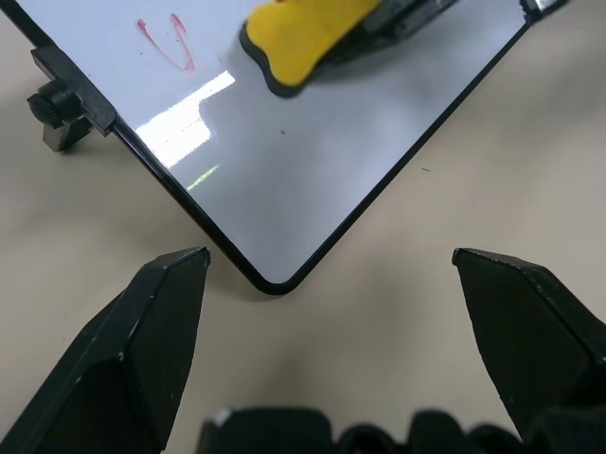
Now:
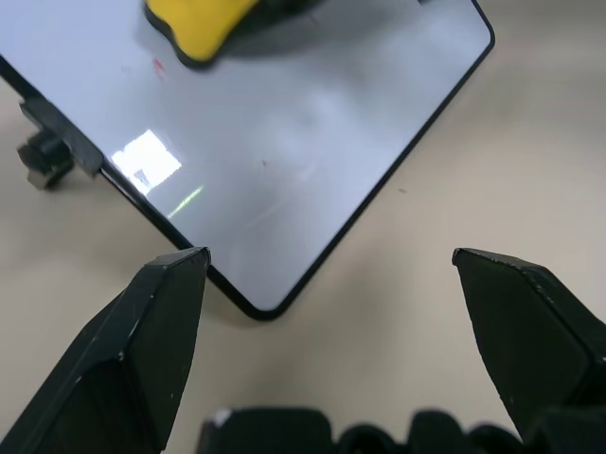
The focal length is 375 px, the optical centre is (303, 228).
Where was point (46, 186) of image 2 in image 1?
[62, 149]
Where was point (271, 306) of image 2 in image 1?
[282, 281]
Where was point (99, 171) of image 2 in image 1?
[112, 129]
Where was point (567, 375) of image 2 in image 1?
on the gripper
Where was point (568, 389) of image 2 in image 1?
on the gripper
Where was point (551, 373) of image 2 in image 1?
on the gripper
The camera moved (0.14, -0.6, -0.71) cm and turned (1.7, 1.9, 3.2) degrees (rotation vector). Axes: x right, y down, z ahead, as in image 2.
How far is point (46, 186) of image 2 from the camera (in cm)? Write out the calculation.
In image 1: (62, 149)
Lens distortion: small
Without the rotation = (62, 149) rotated by (-1.7, -1.9, -3.2) degrees = (42, 173)
Parallax in y = 173 − 186 = -13 px
Pixels from centre = 173 − 228 = -55 px
Depth = (focal length × move down − pixels from centre × move ahead) ÷ parallax = (375 × (-0.6) − (-55) × (-0.71)) ÷ (-13) = (-225 − 39.05) ÷ (-13) = -264.05 ÷ (-13) = 20.3 cm
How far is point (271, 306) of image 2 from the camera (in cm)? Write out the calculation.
In image 1: (282, 281)
Lens distortion: small
Without the rotation = (282, 281) rotated by (-1.7, -1.9, -3.2) degrees = (273, 294)
Parallax in y = 294 − 306 = -12 px
Pixels from centre = 294 − 228 = 66 px
Depth = (focal length × move down − pixels from centre × move ahead) ÷ parallax = (375 × (-0.6) − 66 × (-0.71)) ÷ (-12) = (-225 − (-46.86)) ÷ (-12) = -178.14 ÷ (-12) = 14.8 cm
